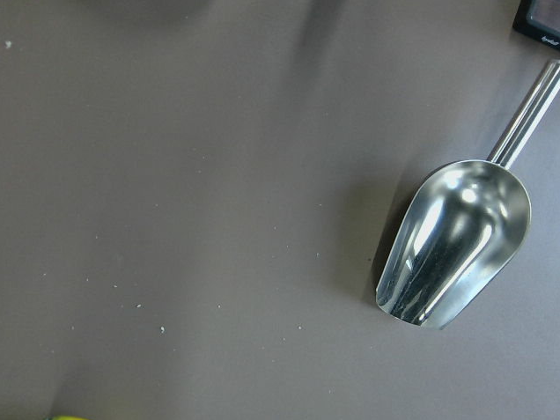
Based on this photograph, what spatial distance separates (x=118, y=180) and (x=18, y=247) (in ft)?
0.307

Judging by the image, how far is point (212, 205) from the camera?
339 mm

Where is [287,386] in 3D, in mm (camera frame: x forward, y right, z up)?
(348, 6, -151)

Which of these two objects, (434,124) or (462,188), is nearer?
(462,188)

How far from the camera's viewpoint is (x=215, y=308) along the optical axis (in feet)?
1.115

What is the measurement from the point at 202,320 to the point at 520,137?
0.294 metres

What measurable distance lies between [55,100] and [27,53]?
0.043 metres

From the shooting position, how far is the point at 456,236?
34.2 cm

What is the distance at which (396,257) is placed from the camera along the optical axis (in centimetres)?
33.3

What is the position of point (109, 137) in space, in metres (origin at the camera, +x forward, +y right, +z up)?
(0.329, -0.138, 0.058)

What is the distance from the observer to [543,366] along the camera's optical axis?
37.5 cm

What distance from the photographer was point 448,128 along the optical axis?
0.362 metres

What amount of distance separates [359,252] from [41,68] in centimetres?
30.0

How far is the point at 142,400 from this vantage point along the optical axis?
13.14 inches

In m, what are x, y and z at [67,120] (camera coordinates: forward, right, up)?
(0.325, -0.170, 0.072)

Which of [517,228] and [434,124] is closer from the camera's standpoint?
[517,228]

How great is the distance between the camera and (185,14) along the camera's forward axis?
33.5 centimetres

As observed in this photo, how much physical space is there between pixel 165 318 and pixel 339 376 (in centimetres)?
15.6

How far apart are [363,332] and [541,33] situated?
0.307m

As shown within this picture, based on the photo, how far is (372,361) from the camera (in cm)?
35.6
